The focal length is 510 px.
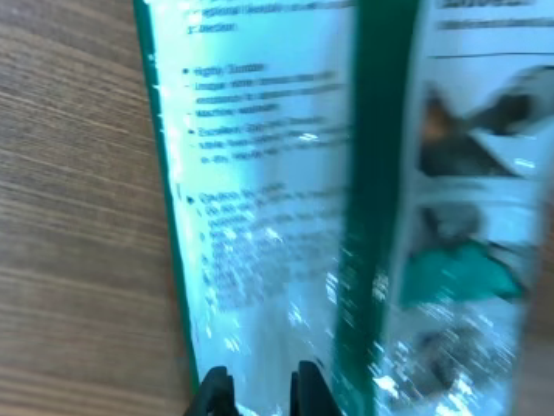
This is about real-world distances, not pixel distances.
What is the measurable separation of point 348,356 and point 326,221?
0.186 ft

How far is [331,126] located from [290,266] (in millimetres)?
45

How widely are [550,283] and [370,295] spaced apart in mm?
85

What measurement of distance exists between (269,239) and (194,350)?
4.2cm

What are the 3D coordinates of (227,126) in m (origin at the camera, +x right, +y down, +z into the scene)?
(-0.013, -0.021, 0.132)

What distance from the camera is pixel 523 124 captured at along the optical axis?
0.516ft

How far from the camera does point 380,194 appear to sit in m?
0.156

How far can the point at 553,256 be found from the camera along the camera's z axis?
7.81 inches

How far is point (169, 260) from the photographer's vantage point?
6.19 inches

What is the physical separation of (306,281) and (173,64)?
0.078 m

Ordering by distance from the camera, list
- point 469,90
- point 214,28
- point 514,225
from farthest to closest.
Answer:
point 514,225 → point 469,90 → point 214,28

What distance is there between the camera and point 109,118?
136 mm

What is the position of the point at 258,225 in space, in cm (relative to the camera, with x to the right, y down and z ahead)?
(-0.5, 0.5, 14.6)

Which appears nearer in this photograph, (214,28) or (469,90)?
(214,28)

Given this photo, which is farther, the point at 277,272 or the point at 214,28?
the point at 277,272

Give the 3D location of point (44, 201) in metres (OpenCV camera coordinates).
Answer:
(-0.066, -0.002, 0.140)

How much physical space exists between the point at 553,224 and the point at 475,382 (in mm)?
68

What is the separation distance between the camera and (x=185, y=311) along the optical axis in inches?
5.96

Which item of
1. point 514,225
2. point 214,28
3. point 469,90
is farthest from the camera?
point 514,225

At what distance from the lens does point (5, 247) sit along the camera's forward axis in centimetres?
14.2

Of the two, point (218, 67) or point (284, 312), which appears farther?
point (284, 312)

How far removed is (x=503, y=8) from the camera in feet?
0.466

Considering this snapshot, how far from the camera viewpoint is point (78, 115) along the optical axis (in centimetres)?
13.4
